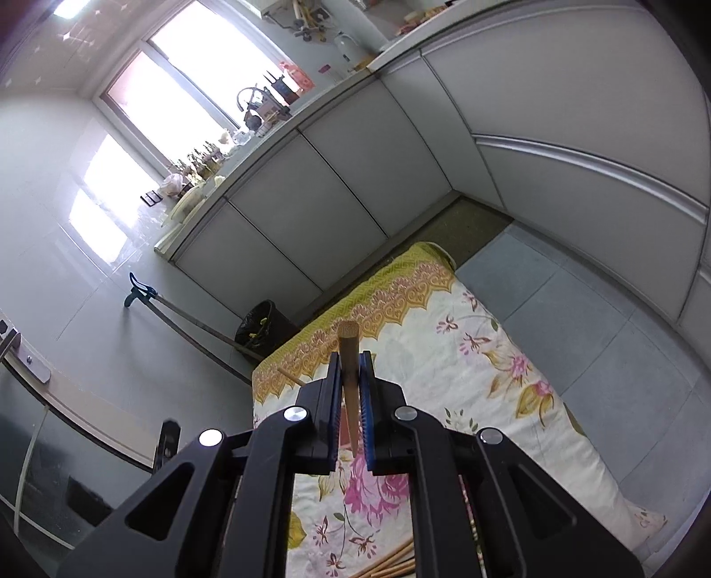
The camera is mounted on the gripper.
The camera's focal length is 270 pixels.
<question>Quick one: the wooden chopstick located at <349, 355> nearer the lens than the cloth located at <467, 355>?</question>
<answer>yes</answer>
<question>Say whether the point at <430, 171> is located less than 0.7 metres from the camera that shot this.</question>
<answer>no</answer>
<question>how far away is the point at <150, 131> from the camera in this shot
Reply in plain English.</question>
<answer>The distance from the camera to the point at <150, 131> is 1.223 metres.</answer>
<question>For the point at <334, 281> and the point at <256, 211>, which is farther from the camera? Reply in plain English.</question>
<answer>Comparing the point at <334, 281> with the point at <256, 211>, the object at greater depth is the point at <334, 281>.</answer>
